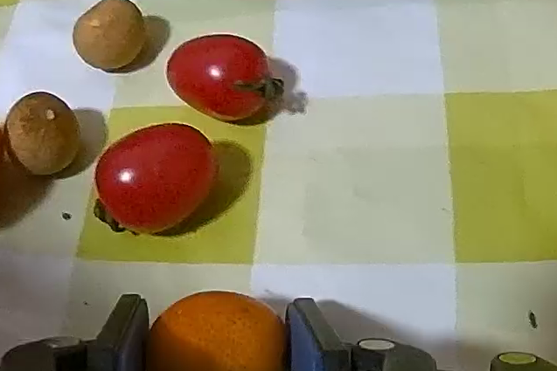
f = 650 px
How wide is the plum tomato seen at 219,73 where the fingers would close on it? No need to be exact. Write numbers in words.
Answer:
Three centimetres.
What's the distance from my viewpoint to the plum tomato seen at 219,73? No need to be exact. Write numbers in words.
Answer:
Nineteen centimetres.
